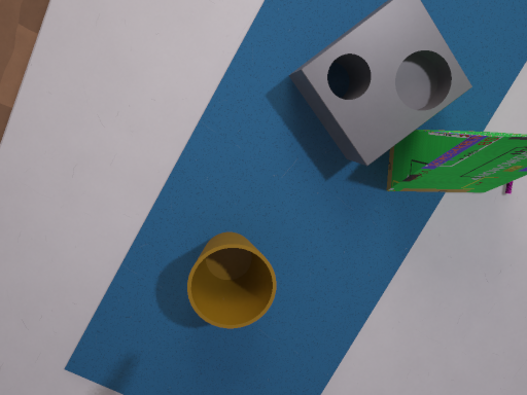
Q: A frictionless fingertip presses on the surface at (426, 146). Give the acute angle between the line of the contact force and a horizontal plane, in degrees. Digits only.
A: 0
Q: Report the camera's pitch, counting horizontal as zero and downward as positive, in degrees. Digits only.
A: 78
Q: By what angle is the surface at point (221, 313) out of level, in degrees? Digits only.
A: 82
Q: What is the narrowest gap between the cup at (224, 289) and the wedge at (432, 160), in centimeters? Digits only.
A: 14
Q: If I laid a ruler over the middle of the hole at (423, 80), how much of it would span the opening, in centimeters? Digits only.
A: 5
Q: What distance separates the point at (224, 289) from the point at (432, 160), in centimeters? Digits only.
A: 21
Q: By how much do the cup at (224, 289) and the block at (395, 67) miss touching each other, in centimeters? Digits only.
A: 11
